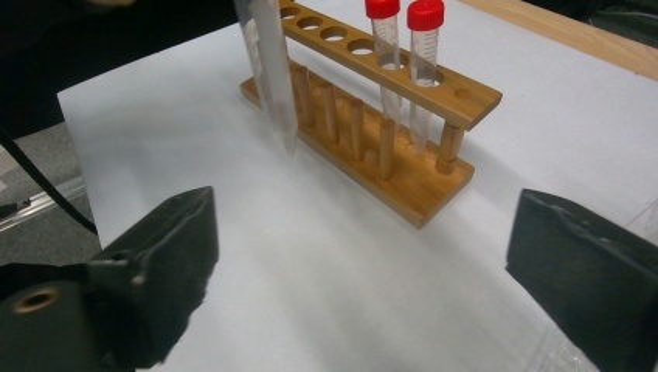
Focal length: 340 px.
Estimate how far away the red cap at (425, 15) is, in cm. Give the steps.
Physical size: about 2.0 cm
Edge pixels: (407, 15), (443, 15)
Size in pixels = 443 - 407 = 36 px
Distance from the camera = focal length * physical size / size in pixels = 340 * 2.0 / 36 = 18.9 cm
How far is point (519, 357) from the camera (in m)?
0.194
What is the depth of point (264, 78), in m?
0.150
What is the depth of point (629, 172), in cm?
26.5
